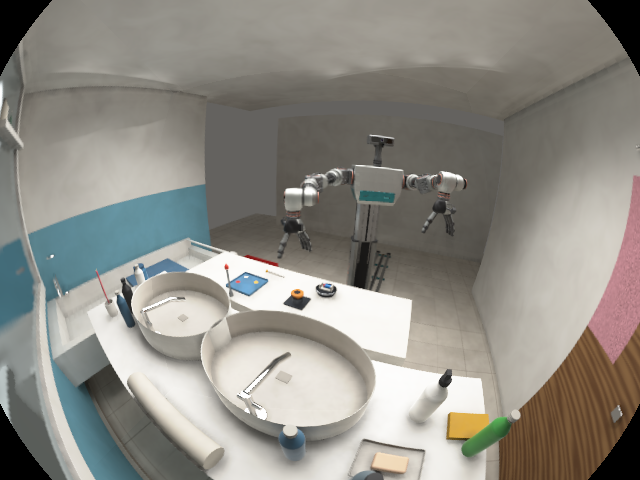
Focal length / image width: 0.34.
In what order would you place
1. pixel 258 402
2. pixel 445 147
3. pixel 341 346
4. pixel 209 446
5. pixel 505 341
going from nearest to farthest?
1. pixel 209 446
2. pixel 258 402
3. pixel 341 346
4. pixel 505 341
5. pixel 445 147

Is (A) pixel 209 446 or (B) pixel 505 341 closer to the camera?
(A) pixel 209 446

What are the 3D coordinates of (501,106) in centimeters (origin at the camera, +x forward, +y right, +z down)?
(147.2, 201.8, -148.4)

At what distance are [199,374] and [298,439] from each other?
0.49 m

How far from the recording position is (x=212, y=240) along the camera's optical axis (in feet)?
13.49

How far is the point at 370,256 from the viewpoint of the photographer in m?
1.84

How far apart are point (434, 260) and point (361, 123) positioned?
3.00m

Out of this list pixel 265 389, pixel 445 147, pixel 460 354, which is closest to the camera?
pixel 265 389

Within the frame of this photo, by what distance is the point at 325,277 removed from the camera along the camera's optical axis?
3.03 m

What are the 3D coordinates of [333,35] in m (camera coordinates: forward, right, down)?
(1.022, 0.093, -1.412)

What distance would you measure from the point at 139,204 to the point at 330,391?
8.169ft

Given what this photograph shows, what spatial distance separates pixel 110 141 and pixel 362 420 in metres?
2.78

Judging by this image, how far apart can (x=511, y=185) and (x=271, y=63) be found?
111.88 inches

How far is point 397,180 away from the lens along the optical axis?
1.43 m

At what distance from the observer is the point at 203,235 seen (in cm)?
276.7

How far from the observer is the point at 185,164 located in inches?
88.12

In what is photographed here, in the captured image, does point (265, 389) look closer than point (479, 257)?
Yes

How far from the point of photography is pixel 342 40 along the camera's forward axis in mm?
1083

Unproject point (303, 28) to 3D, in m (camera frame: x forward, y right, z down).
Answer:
(0.938, -0.109, -1.391)

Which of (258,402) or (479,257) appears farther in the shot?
(479,257)

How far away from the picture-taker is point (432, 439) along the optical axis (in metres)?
0.39

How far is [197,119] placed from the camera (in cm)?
218.8

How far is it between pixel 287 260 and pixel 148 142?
265.0cm
